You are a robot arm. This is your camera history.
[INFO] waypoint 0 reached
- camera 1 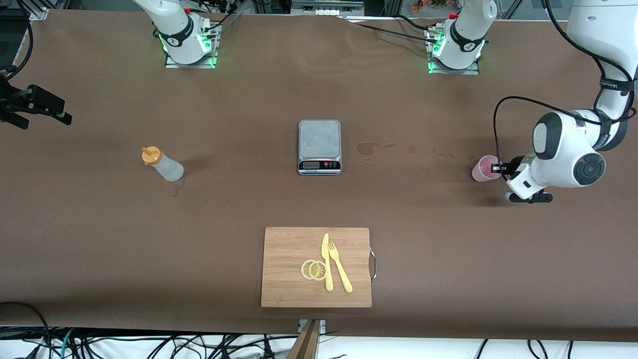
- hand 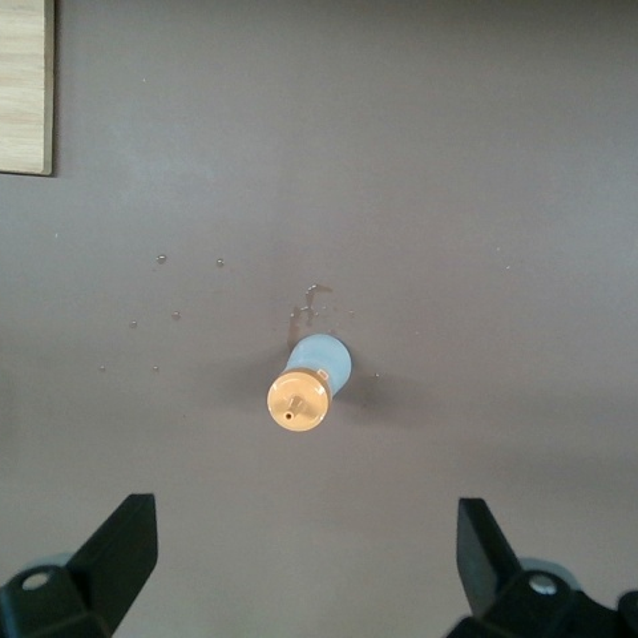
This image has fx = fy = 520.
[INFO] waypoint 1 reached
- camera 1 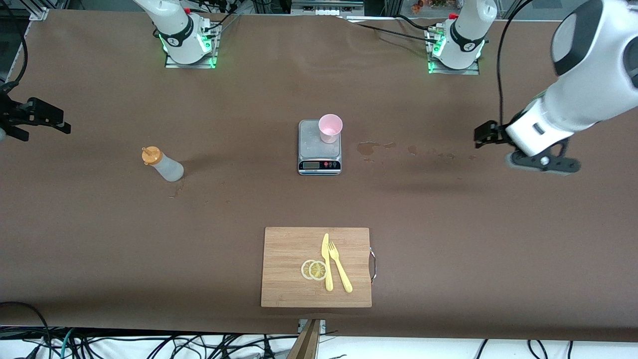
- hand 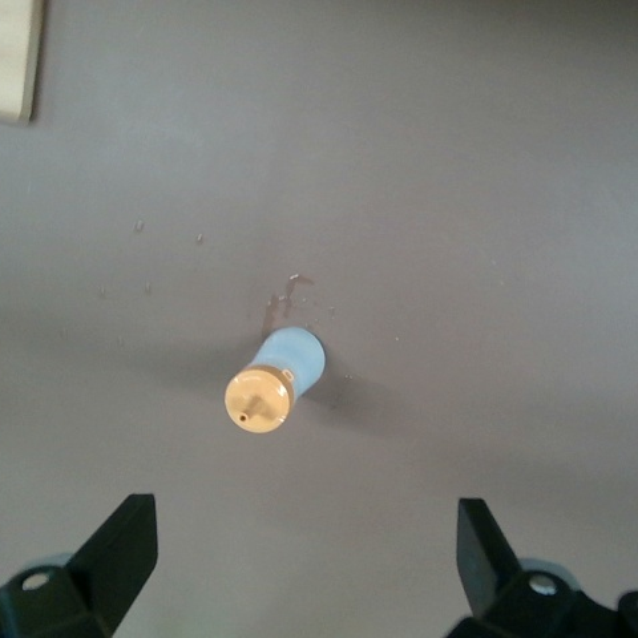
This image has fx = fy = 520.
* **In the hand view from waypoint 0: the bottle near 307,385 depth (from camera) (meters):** 0.44
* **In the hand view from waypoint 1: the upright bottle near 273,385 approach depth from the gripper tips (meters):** 0.25
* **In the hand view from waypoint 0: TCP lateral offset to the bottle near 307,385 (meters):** left: 0.02
